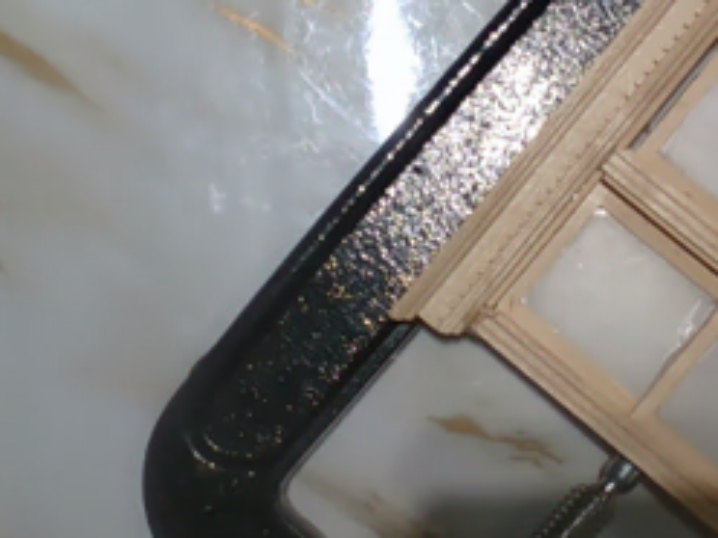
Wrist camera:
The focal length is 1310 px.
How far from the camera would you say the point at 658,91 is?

15.7 inches.

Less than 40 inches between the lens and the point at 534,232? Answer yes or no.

Yes

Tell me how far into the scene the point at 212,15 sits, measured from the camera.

About 16.8 inches.

